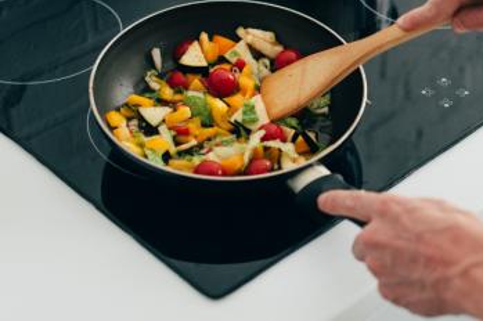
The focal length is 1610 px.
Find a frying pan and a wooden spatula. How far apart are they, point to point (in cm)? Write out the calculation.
Frying pan: at (224, 20), depth: about 159.6 cm
Wooden spatula: at (325, 71), depth: about 149.3 cm
Gap in the image plane: about 11.6 cm
Depth gap = 159.6 - 149.3 = 10.3 cm
Distance = sqrt(gap in the image plane^2 + depth gap^2) = sqrt(11.6^2 + 10.3^2) = 15.5 cm
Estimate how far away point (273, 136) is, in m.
1.463
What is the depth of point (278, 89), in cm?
150.9
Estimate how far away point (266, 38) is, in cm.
158.6
